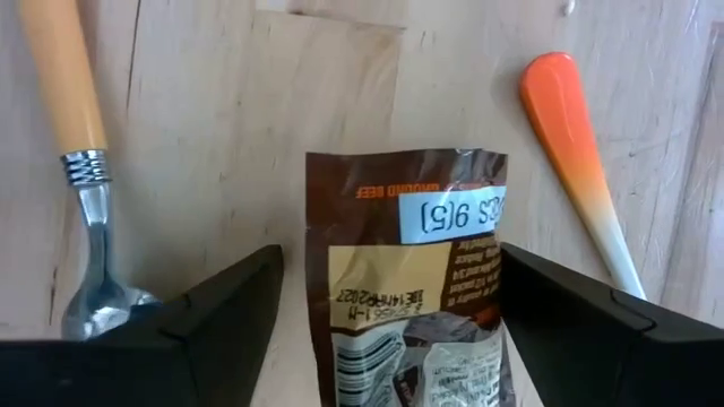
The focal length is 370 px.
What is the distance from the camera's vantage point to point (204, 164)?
0.107m

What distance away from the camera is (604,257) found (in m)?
0.105

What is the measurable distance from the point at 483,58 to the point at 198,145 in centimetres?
8.5

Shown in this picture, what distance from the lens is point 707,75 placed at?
0.102m

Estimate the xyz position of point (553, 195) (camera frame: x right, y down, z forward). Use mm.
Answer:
(56, -2, 105)

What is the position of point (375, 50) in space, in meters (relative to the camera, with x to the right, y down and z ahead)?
(0.004, -0.042, 0.104)

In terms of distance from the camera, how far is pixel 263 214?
0.352 feet

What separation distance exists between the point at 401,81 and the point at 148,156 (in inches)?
3.01

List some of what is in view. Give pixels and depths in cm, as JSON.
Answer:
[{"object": "orange-tipped utensil", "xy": [575, 167], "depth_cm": 10.3}, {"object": "brown foil pouch", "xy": [410, 296], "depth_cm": 7.2}, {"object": "wooden-handled utensil", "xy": [62, 78], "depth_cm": 9.8}]

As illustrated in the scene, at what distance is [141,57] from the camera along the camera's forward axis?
0.105 metres

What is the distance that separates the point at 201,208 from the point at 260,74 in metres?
0.043

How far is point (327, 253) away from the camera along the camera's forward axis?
2.72 inches

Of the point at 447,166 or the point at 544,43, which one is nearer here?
the point at 447,166

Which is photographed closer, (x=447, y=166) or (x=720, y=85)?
(x=447, y=166)

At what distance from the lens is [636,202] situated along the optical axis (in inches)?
4.13

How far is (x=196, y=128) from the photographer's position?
0.106m

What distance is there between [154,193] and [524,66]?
4.44 inches
